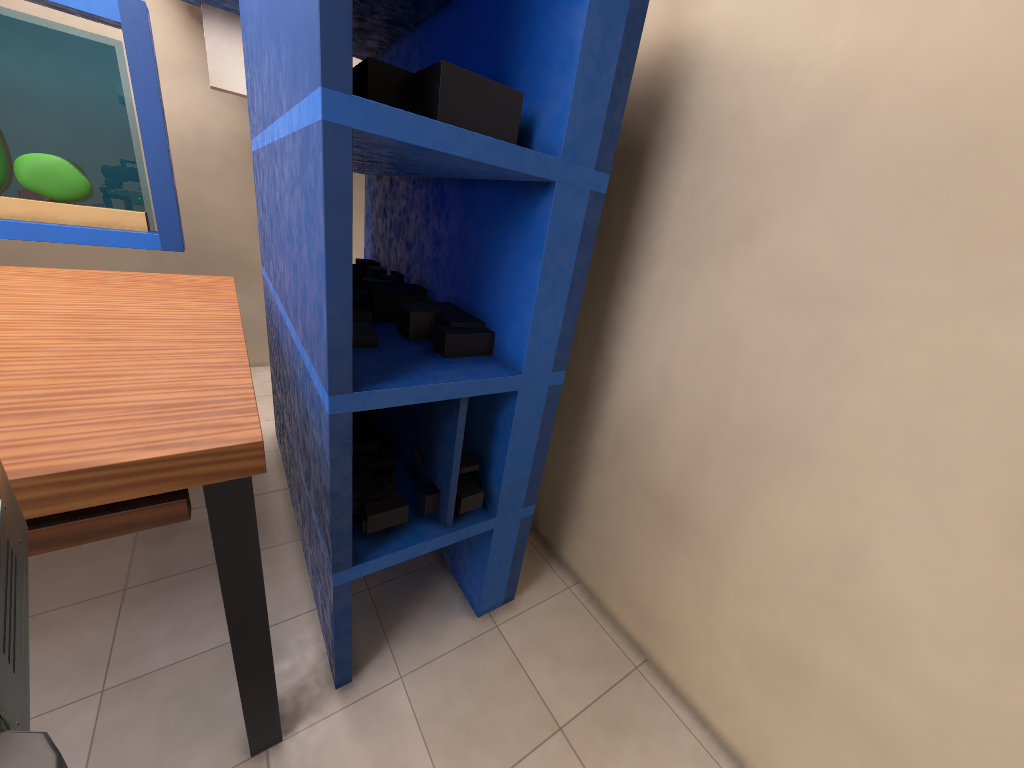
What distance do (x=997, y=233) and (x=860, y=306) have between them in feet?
0.572

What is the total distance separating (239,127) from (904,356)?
9.354 ft

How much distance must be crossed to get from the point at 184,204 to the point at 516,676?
2667 mm

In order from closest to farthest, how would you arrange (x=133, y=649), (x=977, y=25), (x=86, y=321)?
(x=977, y=25)
(x=86, y=321)
(x=133, y=649)

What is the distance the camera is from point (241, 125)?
6.796ft

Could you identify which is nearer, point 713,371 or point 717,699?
point 713,371

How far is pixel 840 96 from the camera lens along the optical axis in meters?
0.695

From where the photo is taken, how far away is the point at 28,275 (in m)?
1.121

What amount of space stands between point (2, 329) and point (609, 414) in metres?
1.404

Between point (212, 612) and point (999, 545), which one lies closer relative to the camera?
point (999, 545)

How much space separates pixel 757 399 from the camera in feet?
2.806

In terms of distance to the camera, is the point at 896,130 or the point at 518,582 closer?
the point at 896,130

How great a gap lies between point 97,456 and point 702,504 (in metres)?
1.140

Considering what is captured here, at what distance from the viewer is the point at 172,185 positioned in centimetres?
146.6

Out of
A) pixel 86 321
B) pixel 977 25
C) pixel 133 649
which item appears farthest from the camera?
pixel 133 649

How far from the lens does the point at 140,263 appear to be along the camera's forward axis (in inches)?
81.42

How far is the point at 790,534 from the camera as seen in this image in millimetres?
828

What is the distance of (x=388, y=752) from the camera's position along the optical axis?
88.5 cm

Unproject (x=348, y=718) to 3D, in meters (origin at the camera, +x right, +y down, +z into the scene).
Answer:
(-0.389, 0.795, 0.931)

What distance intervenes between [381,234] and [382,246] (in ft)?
0.156

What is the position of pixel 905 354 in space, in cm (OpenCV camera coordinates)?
(66.3, -5.0, 65.9)

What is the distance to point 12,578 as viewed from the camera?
0.829ft

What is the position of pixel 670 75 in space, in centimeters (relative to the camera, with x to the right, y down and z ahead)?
(38.2, -74.4, 94.4)
